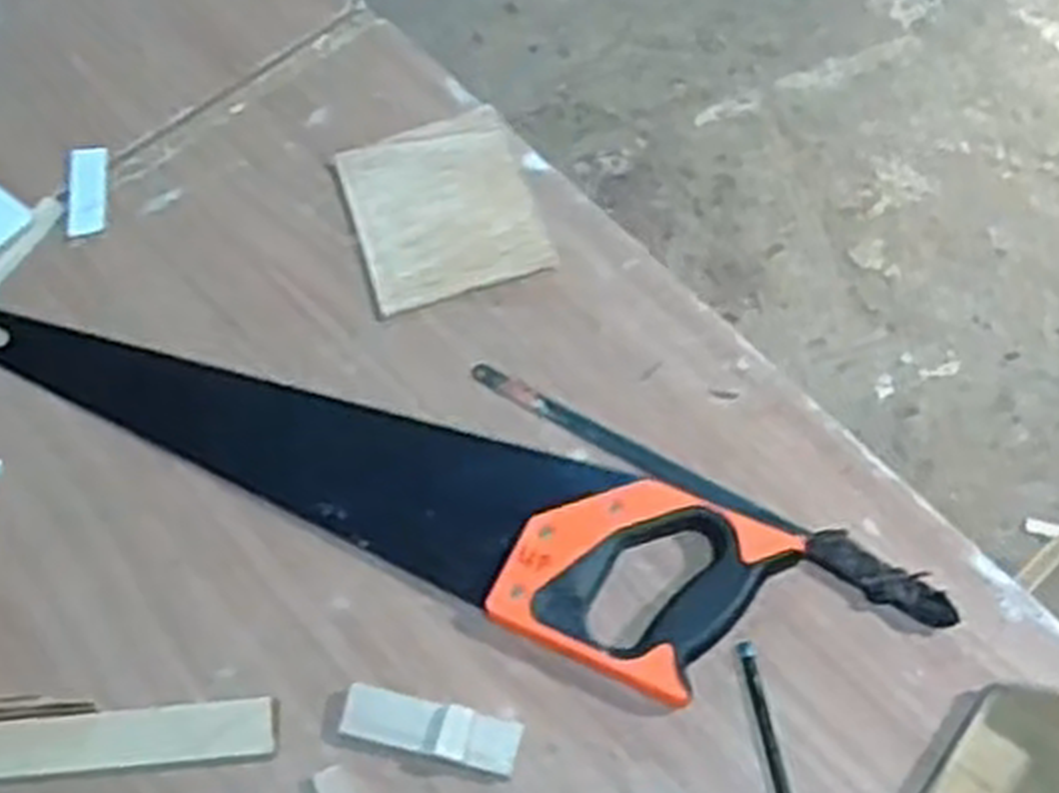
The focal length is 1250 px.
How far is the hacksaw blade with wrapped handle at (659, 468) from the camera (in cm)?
72.9
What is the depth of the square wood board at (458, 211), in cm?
83.0
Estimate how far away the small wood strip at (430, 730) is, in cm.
66.7
